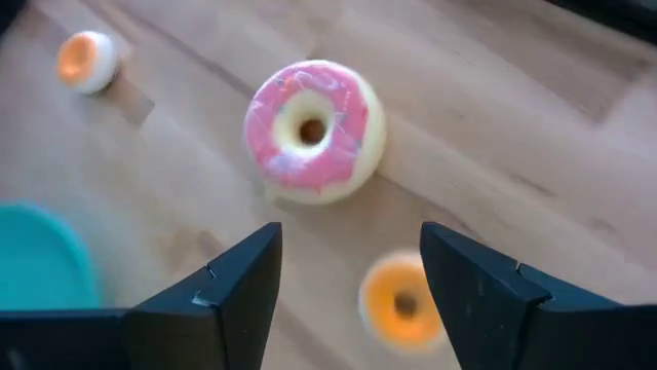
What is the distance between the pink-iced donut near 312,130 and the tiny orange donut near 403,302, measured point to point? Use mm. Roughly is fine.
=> 106 mm
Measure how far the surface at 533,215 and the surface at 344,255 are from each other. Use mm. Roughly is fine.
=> 102 mm
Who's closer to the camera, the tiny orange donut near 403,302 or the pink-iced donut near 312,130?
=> The tiny orange donut
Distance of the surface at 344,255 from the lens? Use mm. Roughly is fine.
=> 195 mm
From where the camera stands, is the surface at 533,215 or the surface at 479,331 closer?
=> The surface at 479,331
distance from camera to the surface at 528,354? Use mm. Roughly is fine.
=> 61 mm
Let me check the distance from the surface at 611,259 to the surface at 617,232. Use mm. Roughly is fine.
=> 13 mm
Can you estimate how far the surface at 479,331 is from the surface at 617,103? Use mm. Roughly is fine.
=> 163 mm
